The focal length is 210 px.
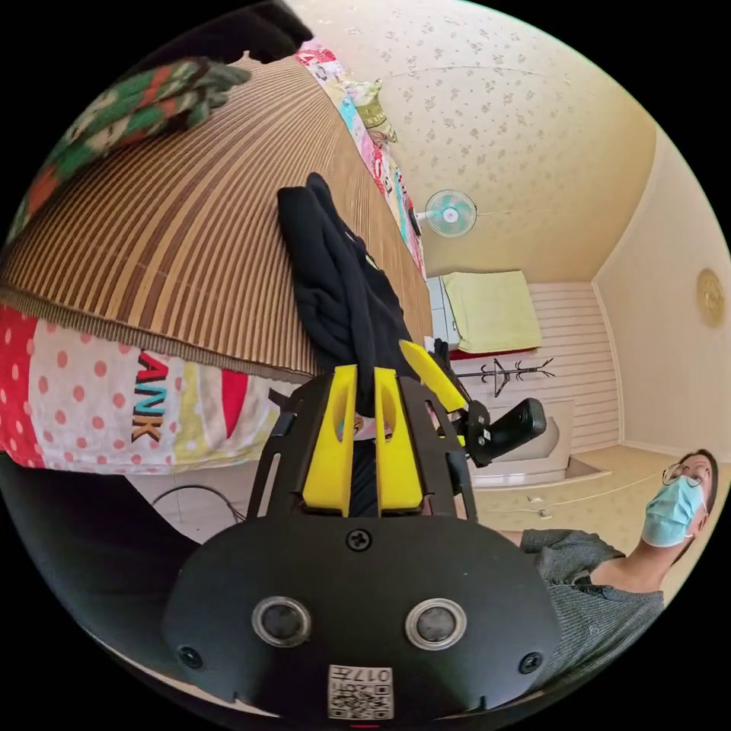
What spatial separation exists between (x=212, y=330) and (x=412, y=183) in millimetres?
2558

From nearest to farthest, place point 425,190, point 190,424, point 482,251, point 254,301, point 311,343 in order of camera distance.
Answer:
point 190,424
point 254,301
point 311,343
point 425,190
point 482,251

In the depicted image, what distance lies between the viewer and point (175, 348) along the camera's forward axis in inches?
6.13

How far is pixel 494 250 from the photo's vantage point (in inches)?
98.41

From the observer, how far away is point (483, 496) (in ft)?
5.98

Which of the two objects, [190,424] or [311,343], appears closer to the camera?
[190,424]

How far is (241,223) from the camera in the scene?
22.2cm

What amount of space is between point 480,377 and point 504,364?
0.45m

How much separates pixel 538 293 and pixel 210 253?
14.251 feet

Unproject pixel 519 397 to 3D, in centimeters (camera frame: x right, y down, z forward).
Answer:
(225.5, 35.3, 274.9)

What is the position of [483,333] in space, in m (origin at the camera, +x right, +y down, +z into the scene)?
(1.675, -0.586, 2.847)

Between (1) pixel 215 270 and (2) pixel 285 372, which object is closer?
(1) pixel 215 270

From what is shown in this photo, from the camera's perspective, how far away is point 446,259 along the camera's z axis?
2809 mm

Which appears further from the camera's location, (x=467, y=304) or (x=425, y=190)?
(x=467, y=304)

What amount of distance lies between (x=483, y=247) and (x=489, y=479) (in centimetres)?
338.5

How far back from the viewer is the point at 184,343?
163 mm

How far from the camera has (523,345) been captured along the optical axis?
105.80 inches

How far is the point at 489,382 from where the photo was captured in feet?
9.93

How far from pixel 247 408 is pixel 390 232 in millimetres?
1138

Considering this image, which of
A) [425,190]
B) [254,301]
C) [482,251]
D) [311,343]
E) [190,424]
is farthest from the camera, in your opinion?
[482,251]

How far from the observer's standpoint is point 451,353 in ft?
10.62

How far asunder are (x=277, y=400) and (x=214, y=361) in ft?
0.35

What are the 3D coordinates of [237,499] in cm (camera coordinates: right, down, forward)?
(-76.0, 72.8, 98.6)
